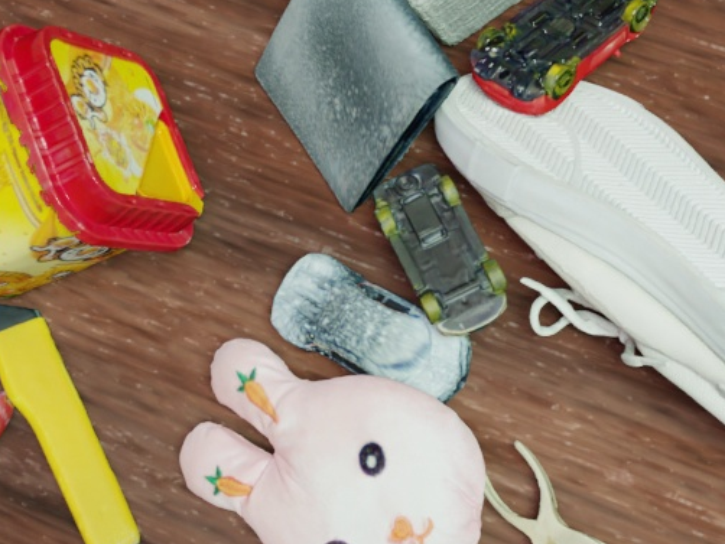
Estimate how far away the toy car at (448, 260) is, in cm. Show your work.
Endpoints: (403, 172), (482, 328)
Actual size: about 8.5 cm
Size in pixels = sqrt((482 - 403)^2 + (328 - 172)^2) = 175 px
Focal length: about 1330 px
Distance from the camera = focal length * actual size / size in pixels = 1330 * 8.5 / 175 = 64.6 cm
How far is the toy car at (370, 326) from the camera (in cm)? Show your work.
Endpoints: (281, 282), (463, 387)
Actual size: about 10.4 cm
Size in pixels = sqrt((463 - 281)^2 + (387 - 282)^2) = 210 px
Distance from the camera = focal length * actual size / size in pixels = 1330 * 10.4 / 210 = 65.9 cm
